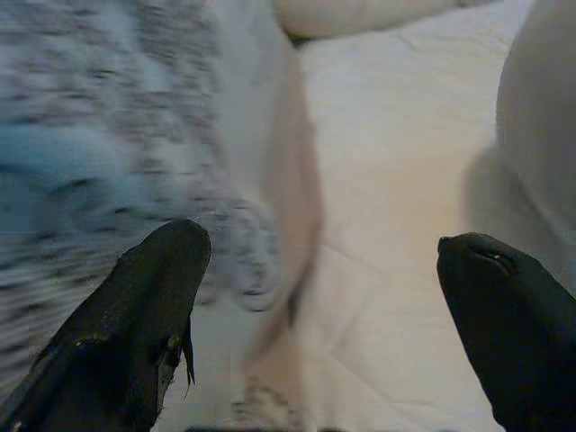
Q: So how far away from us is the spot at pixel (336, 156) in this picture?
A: 47.6 cm
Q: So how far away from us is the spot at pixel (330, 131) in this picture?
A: 52.9 cm
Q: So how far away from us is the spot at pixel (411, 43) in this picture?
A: 75.2 cm
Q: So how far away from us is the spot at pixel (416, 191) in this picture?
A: 39.3 cm
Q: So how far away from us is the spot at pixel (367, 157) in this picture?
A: 46.1 cm
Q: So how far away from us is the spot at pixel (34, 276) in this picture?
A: 8.6 cm
